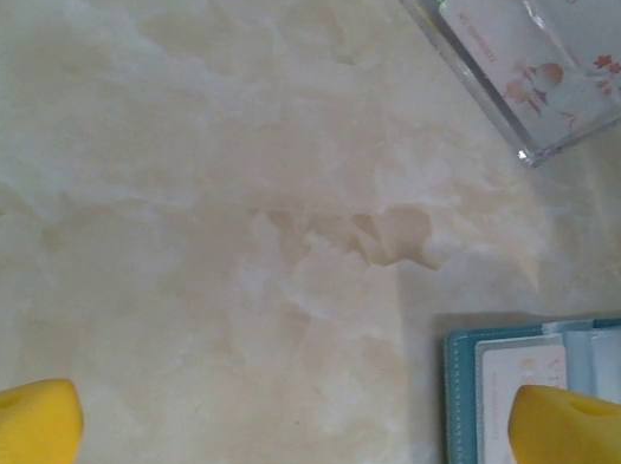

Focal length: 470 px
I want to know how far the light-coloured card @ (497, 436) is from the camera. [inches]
roughly 7.7 inches

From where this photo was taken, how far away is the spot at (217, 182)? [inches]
roughly 6.5 inches

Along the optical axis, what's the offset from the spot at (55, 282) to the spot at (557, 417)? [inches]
roughly -2.3 inches

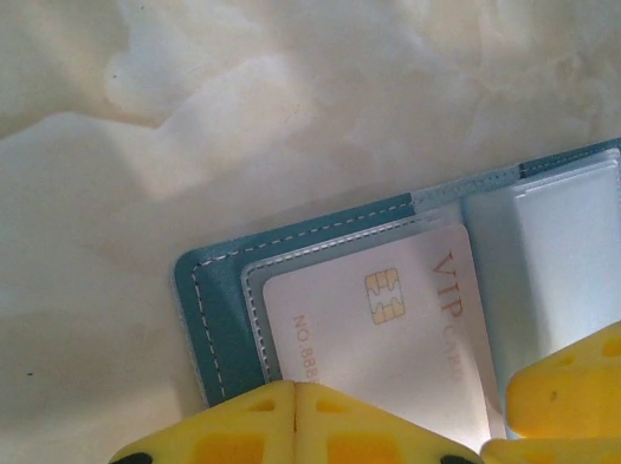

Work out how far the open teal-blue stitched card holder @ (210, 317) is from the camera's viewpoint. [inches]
roughly 3.6 inches

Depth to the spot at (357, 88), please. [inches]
roughly 4.4 inches

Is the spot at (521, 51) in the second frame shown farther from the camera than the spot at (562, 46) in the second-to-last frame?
no

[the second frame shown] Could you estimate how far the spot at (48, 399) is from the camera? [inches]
roughly 3.1 inches

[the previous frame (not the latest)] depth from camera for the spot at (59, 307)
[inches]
roughly 5.4 inches

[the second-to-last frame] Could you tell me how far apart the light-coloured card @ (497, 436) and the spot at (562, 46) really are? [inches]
roughly 6.8 inches

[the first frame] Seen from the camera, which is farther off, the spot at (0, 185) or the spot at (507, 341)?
the spot at (507, 341)

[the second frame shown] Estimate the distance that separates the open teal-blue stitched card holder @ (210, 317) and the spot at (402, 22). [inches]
roughly 3.4 inches

